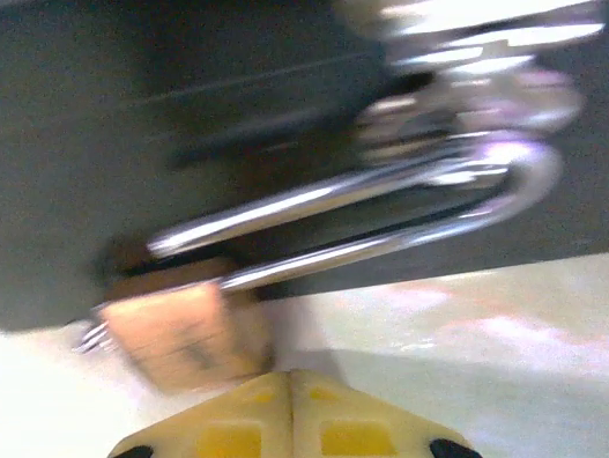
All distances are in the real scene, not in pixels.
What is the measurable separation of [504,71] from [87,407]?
0.361ft

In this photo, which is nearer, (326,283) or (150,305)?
(150,305)

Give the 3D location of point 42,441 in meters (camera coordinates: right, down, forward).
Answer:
(-0.062, 0.050, 0.103)

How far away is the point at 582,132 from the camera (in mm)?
66

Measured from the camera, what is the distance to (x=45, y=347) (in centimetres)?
11.4

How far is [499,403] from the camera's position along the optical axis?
0.302 feet

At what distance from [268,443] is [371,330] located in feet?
0.14

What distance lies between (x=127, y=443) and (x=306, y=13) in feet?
0.20

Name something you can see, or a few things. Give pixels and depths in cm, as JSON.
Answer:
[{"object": "padlock", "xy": [182, 339], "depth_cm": 8.7}, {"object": "clasp", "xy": [465, 113], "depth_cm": 6.0}]

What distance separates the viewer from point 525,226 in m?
0.09

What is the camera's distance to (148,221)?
7.5 cm

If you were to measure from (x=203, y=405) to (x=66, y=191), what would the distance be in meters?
0.04

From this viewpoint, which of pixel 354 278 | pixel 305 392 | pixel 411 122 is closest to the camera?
pixel 411 122

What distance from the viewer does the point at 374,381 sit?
98 millimetres

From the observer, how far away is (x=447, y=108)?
0.06 m

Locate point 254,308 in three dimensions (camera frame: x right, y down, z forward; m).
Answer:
(-0.011, 0.017, 0.100)

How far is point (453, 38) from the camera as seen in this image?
0.05 m

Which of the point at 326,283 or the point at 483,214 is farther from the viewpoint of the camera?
the point at 326,283
